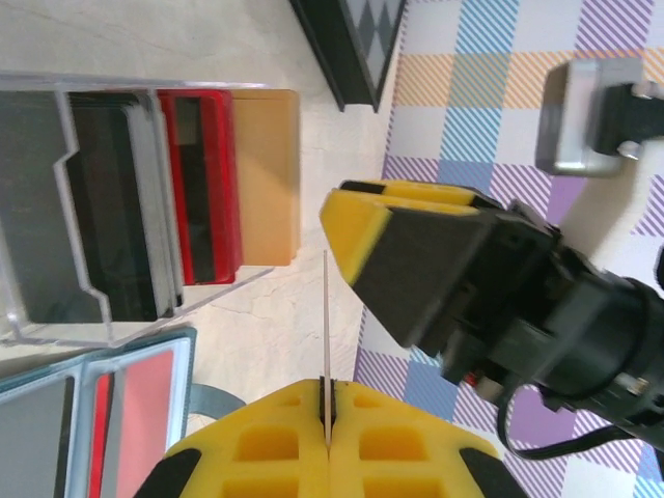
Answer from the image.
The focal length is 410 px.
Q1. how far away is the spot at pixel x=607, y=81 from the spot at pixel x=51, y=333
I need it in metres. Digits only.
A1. 0.231

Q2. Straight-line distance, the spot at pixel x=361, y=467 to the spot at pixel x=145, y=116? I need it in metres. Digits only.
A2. 0.141

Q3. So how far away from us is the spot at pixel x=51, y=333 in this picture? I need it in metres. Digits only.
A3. 0.170

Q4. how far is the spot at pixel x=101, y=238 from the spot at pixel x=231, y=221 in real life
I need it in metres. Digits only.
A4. 0.056

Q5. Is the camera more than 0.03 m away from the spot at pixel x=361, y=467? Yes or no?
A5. Yes

